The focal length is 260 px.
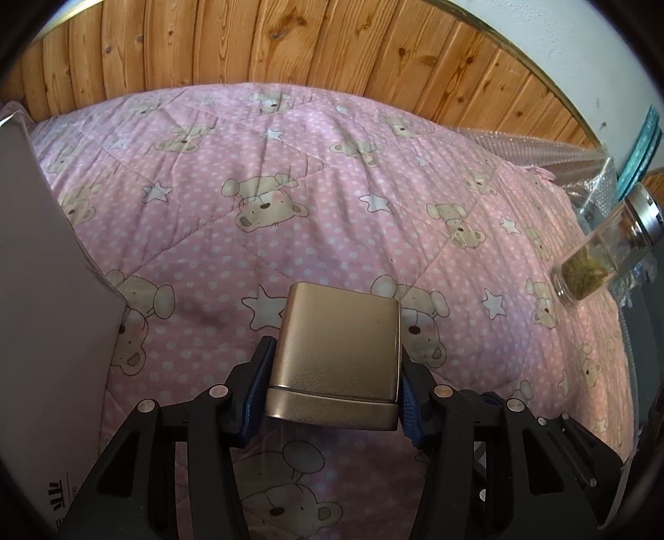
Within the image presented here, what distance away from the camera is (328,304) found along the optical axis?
0.306ft

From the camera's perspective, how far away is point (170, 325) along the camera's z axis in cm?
11.5

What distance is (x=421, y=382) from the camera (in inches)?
3.18

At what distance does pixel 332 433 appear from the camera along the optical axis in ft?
0.354

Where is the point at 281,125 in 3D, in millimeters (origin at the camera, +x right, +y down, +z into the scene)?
(-50, -160, 238)

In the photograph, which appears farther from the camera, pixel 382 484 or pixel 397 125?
pixel 397 125

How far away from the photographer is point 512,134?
363 mm

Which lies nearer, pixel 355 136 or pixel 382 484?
pixel 382 484

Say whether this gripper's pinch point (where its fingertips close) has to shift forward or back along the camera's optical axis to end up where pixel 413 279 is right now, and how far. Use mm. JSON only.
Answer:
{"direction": "forward", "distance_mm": 40}

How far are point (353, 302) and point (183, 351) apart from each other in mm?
89

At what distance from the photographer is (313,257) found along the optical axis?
159mm

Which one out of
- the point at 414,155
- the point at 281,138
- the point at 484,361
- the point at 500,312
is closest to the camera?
the point at 484,361

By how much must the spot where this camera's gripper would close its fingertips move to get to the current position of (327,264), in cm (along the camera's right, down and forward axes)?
(0.0, -4.2, 2.9)

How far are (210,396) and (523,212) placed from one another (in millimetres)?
418

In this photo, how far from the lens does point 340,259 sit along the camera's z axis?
0.535ft

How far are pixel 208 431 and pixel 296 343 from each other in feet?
0.138

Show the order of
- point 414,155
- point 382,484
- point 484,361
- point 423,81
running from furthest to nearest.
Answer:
point 423,81 > point 414,155 > point 484,361 > point 382,484

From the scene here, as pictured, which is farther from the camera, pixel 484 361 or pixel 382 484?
pixel 484 361

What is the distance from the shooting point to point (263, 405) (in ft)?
0.265

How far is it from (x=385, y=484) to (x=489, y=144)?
1.797 feet

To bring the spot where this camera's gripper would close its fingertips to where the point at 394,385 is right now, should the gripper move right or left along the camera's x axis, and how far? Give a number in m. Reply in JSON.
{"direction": "right", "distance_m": 0.023}

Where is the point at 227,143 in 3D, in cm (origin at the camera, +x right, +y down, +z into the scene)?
(-9.5, -12.4, 20.4)

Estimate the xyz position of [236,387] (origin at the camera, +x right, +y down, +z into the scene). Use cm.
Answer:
(-3.1, 3.7, 7.6)

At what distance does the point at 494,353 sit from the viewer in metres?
0.154

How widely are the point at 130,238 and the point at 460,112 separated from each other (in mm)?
500

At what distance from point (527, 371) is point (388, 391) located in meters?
0.163

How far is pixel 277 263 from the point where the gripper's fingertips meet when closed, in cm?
5.6
